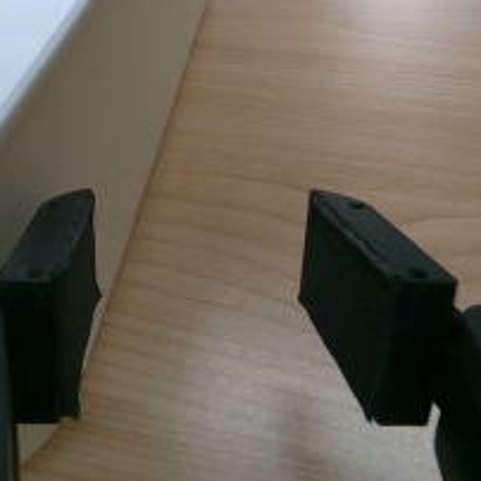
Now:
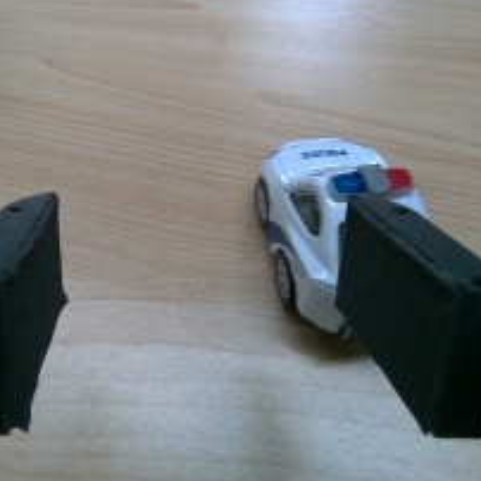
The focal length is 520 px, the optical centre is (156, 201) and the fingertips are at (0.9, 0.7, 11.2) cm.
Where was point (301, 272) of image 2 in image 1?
out of view
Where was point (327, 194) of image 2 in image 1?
out of view
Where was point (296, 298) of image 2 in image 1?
out of view
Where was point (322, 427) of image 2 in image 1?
out of view
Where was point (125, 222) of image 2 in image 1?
out of view
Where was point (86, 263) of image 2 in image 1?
[463, 187]
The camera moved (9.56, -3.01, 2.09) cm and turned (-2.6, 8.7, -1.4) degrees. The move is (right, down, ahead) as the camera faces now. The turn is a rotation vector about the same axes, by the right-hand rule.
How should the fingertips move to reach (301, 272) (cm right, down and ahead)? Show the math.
In image 1: out of view, so can't triangulate
Depth ≈ 13.4 cm
Right of the camera = (x − centre x) × depth / focal length = (301 − 156) × 13.4 / 520 = 3.7 cm
Down from the camera = (y − centre y) × depth / focal length = (272 − 201) × 13.4 / 520 = 1.8 cm
Offset = (right, down, depth) − fingertips = (3.7, 1.8, 13.4) − (0.9, 0.7, 11.2) = (2.8, 1.1, 2.2) cm
Between the fingers? no
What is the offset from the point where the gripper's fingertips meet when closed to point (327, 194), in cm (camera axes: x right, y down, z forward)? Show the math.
In image 1: out of view, so can't triangulate
Depth ≈ 13.2 cm
Right of the camera = (x − centre x) × depth / focal length = (327 − 156) × 13.2 / 520 = 4.3 cm
Down from the camera = (y − centre y) × depth / focal length = (194 − 201) × 13.2 / 520 = -0.2 cm
Offset = (right, down, depth) − fingertips = (4.3, -0.2, 13.2) − (0.9, 0.7, 11.2) = (3.4, -0.9, 2.0) cm
Between the fingers? no
